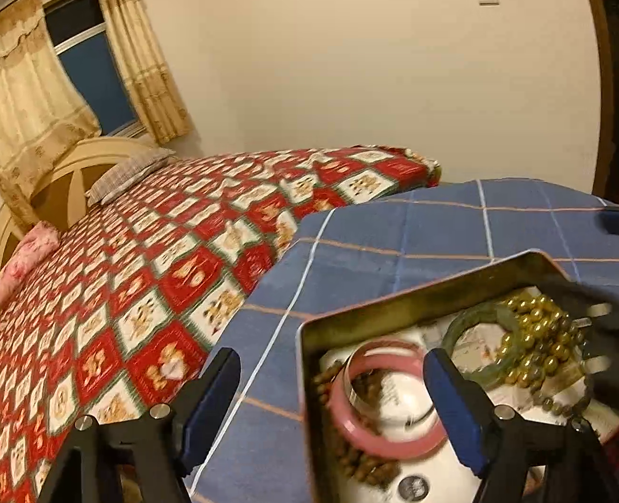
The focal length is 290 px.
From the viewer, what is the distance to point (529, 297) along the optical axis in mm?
190

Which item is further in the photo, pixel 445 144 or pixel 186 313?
pixel 445 144

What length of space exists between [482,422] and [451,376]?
0.024 m

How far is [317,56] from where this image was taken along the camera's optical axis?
141.5 cm

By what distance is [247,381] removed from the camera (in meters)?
0.217

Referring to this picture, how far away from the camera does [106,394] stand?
25.4 cm

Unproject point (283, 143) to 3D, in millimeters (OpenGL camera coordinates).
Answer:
(-207, 817, -2104)

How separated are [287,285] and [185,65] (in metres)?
2.404

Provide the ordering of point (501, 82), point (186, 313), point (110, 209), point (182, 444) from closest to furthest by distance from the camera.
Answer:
point (182, 444) → point (186, 313) → point (501, 82) → point (110, 209)

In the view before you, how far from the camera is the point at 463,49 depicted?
2.919 ft

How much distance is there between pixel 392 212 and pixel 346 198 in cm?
11.6

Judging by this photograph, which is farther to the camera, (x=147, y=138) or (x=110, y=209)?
(x=147, y=138)

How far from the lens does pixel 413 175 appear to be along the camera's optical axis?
0.479 m

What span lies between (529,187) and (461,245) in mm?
172

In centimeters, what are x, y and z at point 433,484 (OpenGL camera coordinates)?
(7.1, -13.5, -11.8)

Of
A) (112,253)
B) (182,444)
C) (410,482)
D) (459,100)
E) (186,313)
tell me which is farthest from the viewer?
(459,100)

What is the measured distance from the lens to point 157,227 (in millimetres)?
658

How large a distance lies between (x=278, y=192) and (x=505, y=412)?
462 mm

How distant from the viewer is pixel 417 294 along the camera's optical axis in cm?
19.4

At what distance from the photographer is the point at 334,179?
487 mm

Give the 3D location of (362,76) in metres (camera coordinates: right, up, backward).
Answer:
(0.262, 0.933, -1.326)

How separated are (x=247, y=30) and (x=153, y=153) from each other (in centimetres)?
105.8
